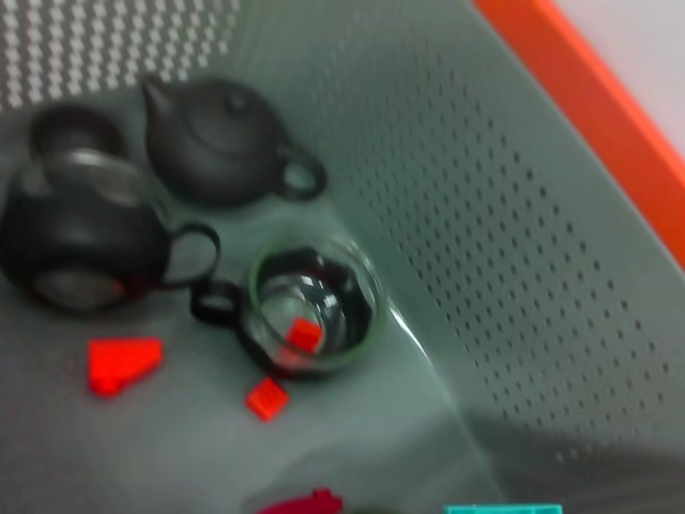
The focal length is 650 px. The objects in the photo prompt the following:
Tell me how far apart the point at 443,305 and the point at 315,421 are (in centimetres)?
9.3

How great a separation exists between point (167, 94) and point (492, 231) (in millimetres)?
186

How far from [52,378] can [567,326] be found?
9.22 inches

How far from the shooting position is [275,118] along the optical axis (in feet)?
1.220

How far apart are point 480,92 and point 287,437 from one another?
0.189 metres

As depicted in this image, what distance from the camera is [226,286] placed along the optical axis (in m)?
0.331

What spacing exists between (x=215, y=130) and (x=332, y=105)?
0.223 feet

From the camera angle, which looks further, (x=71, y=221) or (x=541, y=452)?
(x=541, y=452)

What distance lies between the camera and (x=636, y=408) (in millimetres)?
281

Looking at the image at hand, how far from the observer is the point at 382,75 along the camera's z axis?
1.080ft

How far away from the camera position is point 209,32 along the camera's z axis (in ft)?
1.155

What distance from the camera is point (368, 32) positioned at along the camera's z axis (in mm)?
326

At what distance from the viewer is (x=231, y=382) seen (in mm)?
329

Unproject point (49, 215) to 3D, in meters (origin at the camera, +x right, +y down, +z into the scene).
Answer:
(-0.123, -0.019, 0.269)

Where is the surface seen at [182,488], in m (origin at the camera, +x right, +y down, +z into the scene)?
(-0.075, 0.102, 0.294)

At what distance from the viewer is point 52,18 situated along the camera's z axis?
0.292 m

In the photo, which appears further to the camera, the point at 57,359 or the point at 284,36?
the point at 284,36

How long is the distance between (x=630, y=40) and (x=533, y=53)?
38 millimetres

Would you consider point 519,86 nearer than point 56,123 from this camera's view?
Yes

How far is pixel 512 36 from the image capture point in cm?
27.1

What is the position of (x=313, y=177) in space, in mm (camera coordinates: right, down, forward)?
(-22, -51, 396)
